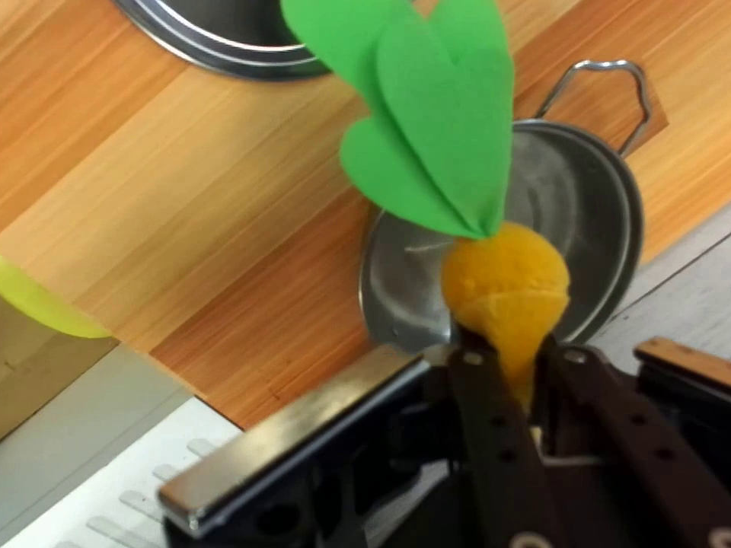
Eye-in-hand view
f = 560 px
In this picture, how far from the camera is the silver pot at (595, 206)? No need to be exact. 0.19 m.
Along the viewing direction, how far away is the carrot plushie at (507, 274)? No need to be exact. 0.13 m.
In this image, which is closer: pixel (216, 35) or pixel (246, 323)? Pixel (216, 35).
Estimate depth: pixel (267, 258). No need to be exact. 0.20 m.
